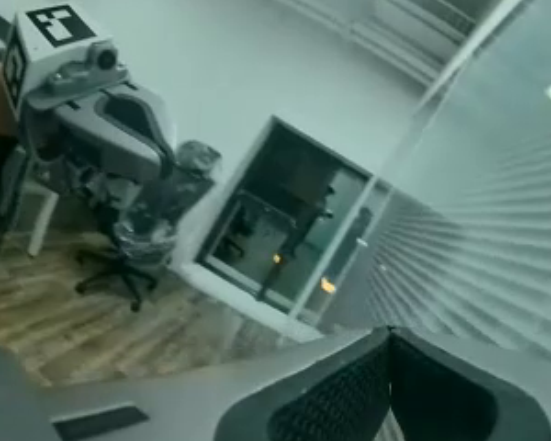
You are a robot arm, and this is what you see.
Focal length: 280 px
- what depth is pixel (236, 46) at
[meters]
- 3.03 meters
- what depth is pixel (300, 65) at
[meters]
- 2.95 meters
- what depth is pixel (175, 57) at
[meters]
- 3.12 meters
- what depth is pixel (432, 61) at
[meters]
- 2.35 meters
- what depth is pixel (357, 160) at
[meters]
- 2.93 meters
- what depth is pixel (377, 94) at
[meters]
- 2.81 meters
